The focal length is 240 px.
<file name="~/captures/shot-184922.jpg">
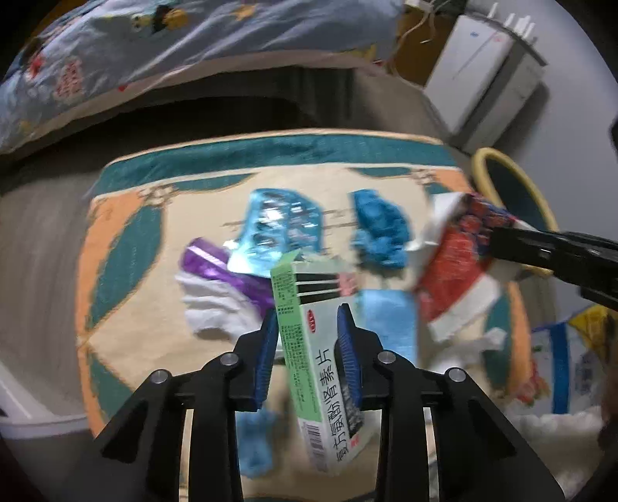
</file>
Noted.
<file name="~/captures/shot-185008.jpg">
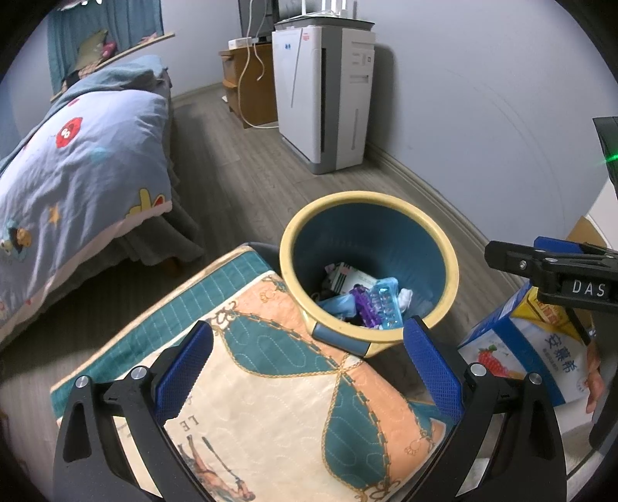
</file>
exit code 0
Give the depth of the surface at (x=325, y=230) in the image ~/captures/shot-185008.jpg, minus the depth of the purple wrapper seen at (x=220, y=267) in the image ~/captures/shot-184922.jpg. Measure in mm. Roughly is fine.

252

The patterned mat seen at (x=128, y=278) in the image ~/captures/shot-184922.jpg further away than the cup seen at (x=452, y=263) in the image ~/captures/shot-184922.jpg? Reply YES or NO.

YES.

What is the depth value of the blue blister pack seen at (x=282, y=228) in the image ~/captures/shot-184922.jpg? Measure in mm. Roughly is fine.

191

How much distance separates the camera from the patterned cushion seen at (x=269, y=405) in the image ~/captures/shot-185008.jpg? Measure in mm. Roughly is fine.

227

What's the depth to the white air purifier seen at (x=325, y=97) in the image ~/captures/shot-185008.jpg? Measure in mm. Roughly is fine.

634

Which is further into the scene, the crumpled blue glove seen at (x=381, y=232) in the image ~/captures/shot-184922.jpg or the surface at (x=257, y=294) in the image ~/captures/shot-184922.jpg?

crumpled blue glove seen at (x=381, y=232) in the image ~/captures/shot-184922.jpg

